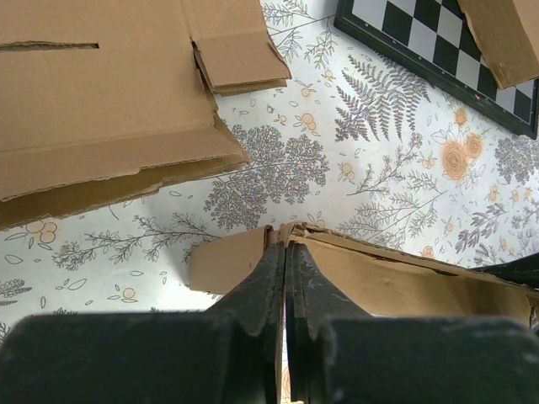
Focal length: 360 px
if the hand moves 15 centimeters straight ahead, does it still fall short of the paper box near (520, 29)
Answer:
Yes
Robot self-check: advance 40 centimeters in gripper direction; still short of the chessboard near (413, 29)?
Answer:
No
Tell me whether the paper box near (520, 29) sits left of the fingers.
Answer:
No
